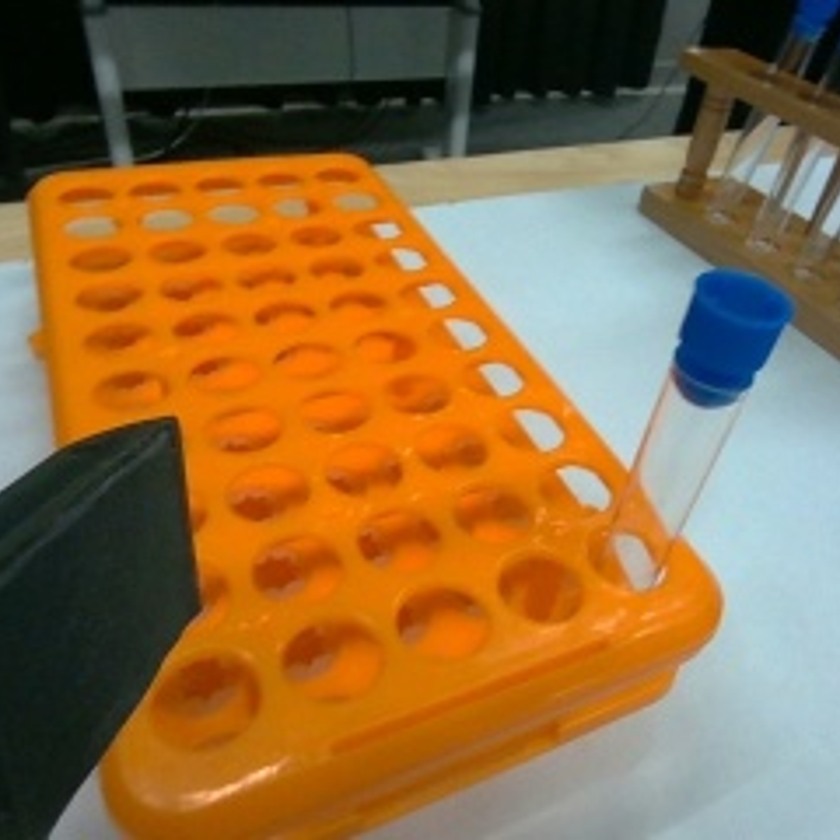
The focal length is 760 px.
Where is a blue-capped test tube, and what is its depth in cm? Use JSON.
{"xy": [740, 309], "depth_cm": 12.2}
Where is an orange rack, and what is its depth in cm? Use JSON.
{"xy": [418, 638], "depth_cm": 15.1}
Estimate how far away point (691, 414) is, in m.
0.14
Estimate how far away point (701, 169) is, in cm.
39.7
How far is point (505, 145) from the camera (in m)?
2.15
